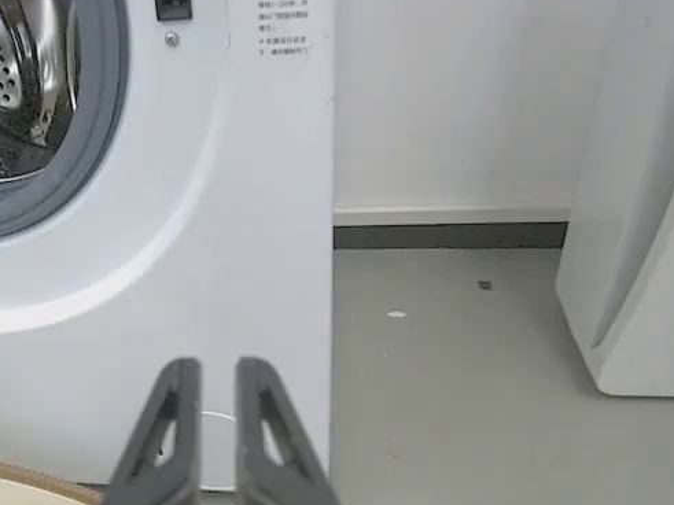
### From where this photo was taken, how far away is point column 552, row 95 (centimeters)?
96.8 cm from the camera.

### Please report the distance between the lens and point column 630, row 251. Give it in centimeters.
That's 74.7 cm.

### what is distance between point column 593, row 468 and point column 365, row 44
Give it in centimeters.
Best guess: 57.4 cm.

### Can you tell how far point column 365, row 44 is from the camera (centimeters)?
It's about 92.6 cm away.

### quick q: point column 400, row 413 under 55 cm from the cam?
No.

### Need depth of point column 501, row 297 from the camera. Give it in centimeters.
Close to 99.3 cm.

